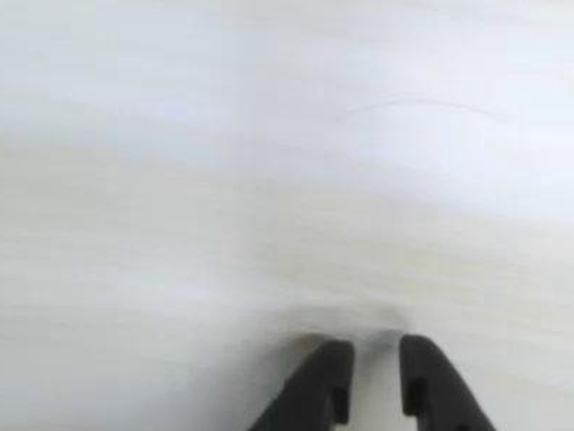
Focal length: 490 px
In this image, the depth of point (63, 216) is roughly 0.119 m.
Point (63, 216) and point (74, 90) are 0.030 m apart.
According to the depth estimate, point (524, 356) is 0.121 m from the camera.
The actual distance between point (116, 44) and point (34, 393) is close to 0.084 m.
